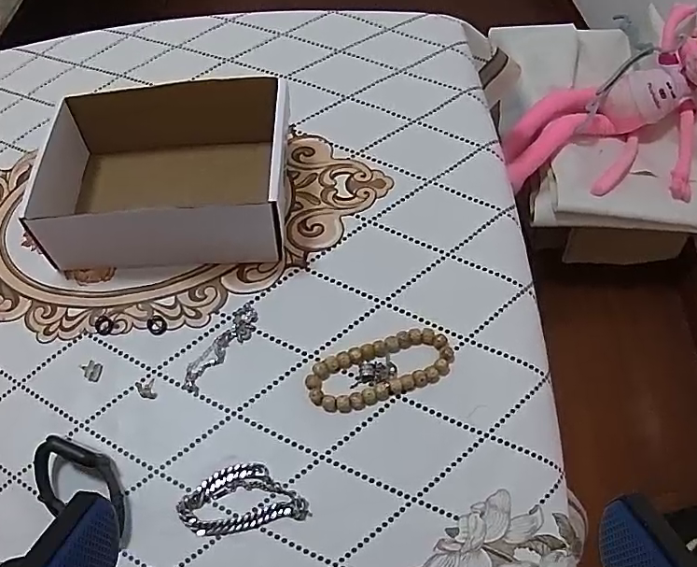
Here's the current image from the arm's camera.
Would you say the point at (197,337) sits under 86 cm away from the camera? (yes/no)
Yes.
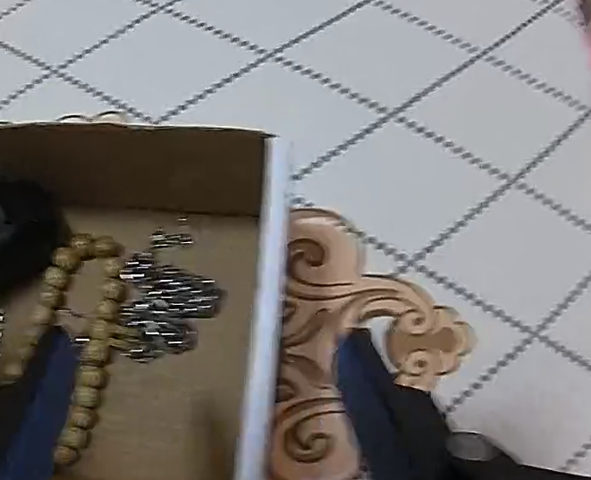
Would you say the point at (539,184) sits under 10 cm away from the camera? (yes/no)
No.
